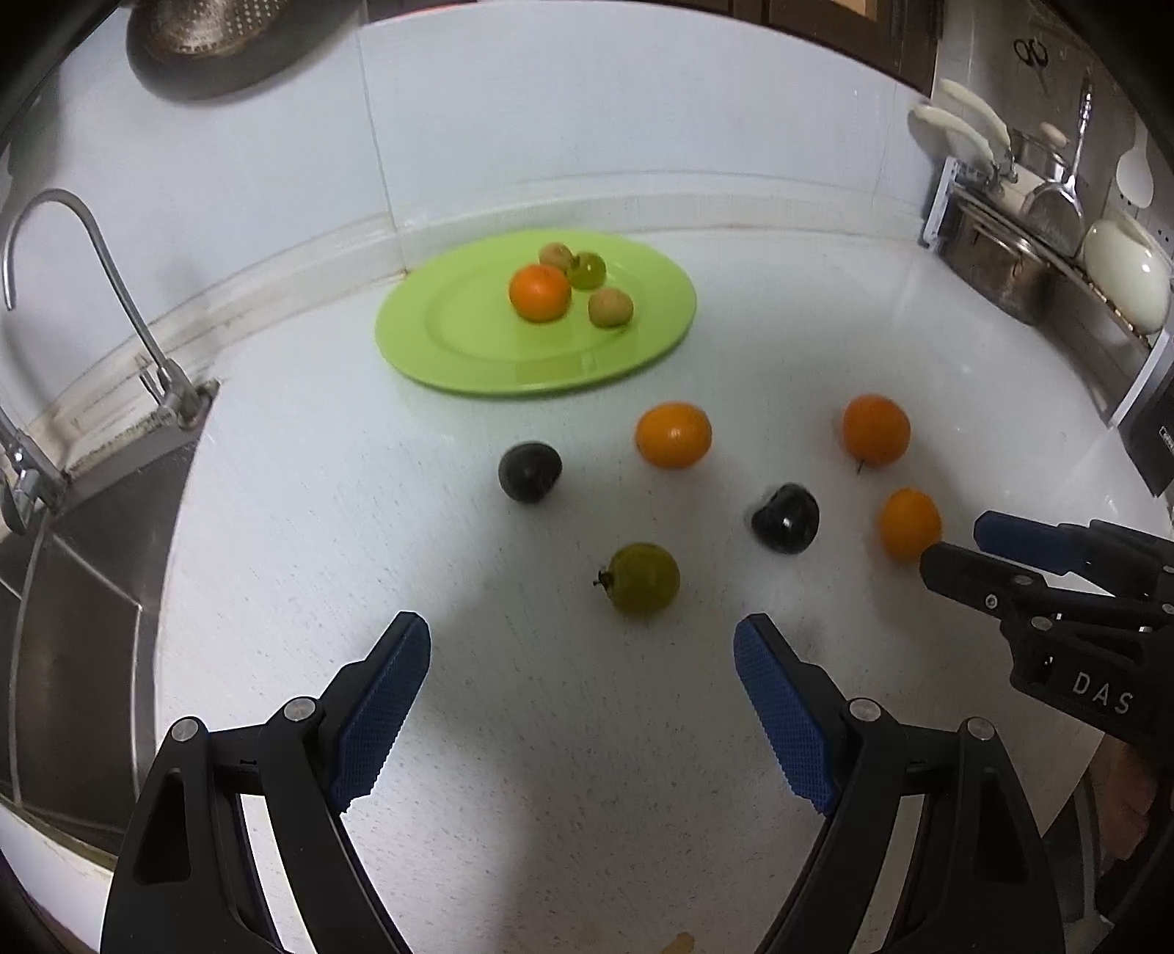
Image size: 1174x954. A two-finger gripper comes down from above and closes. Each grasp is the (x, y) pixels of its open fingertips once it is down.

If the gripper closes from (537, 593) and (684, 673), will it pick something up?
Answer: No

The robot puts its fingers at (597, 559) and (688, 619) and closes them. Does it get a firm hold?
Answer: Yes

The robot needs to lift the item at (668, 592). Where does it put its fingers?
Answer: [[575, 575], [702, 603]]

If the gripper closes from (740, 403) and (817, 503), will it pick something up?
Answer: No

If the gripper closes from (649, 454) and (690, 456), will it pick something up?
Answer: No

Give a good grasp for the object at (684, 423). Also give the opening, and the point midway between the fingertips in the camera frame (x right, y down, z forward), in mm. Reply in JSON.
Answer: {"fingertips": [[599, 485], [731, 419]], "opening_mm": 83, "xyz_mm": [44, -24, 215]}

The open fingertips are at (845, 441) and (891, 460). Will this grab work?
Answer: No

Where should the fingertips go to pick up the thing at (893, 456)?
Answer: [[824, 427], [908, 462]]

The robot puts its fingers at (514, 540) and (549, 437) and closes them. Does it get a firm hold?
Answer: Yes

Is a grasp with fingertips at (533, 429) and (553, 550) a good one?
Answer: Yes

